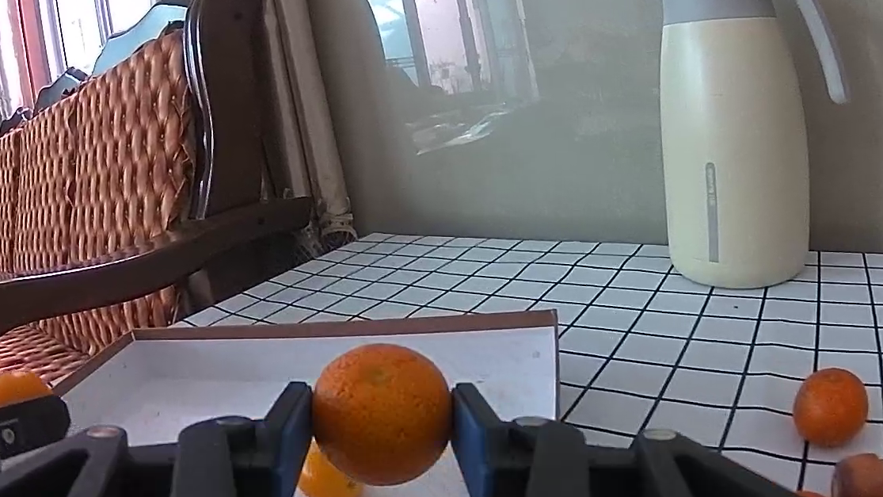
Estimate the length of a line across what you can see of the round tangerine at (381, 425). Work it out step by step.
Physical span: about 3.2 cm
Edges: (381, 344), (381, 485)
Span in pixels = 485 - 344 = 141 px
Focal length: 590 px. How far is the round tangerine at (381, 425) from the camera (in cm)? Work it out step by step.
Distance = focal length * physical span / span in pixels = 590 * 3.2 / 141 = 13.4 cm
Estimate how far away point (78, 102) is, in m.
1.074
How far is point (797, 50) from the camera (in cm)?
42.9
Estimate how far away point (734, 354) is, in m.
0.337
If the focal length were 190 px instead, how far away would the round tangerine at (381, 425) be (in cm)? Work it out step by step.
Distance = focal length * physical span / span in pixels = 190 * 3.2 / 141 = 4.3 cm
